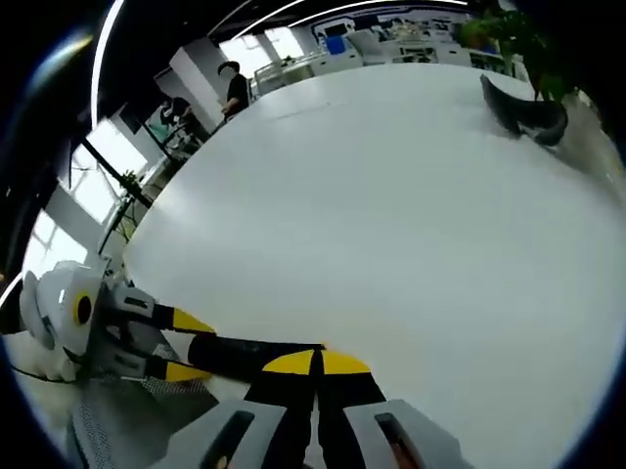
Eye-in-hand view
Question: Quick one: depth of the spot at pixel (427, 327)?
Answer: About 11.9 cm.

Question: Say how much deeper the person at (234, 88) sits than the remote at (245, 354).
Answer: About 130.6 cm.

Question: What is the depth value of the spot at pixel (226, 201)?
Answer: About 32.2 cm.

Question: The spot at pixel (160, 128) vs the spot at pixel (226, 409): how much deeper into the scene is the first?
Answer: About 115.9 cm.

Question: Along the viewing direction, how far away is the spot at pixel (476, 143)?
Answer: About 18.2 cm.

